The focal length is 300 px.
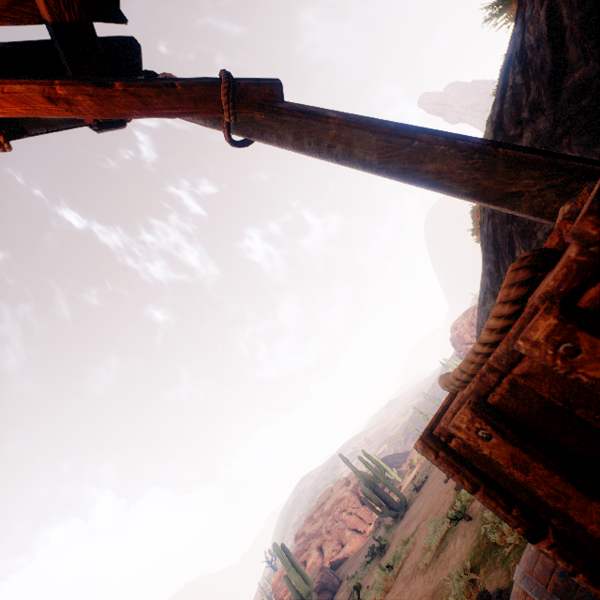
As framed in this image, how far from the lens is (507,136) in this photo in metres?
3.42

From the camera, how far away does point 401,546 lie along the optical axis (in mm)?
9812

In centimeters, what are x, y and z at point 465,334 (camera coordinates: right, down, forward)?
(1903, 394, 3450)

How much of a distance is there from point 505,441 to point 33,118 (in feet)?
10.5

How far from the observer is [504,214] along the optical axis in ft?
12.0

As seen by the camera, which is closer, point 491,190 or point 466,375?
point 466,375

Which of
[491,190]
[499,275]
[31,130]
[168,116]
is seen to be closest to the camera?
[491,190]

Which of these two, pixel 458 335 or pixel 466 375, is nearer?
pixel 466 375

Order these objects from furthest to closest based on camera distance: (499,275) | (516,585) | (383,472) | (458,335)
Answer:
(458,335), (383,472), (499,275), (516,585)

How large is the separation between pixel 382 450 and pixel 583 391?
77715mm

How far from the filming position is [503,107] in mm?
3418

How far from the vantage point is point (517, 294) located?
23.5 inches

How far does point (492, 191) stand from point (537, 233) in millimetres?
2288

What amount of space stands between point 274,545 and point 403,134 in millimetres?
17082

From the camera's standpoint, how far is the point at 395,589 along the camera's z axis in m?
7.32

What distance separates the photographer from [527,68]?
301 centimetres

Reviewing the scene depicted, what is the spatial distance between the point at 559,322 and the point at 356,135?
151 cm

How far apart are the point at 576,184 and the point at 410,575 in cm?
890

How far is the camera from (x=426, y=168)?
1.52 metres

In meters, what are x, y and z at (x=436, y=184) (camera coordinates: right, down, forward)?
(0.70, -0.59, 1.54)

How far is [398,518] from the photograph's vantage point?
13.8 metres

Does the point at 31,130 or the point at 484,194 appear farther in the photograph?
the point at 31,130

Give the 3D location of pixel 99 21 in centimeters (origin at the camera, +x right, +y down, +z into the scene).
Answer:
(-157, -219, 236)
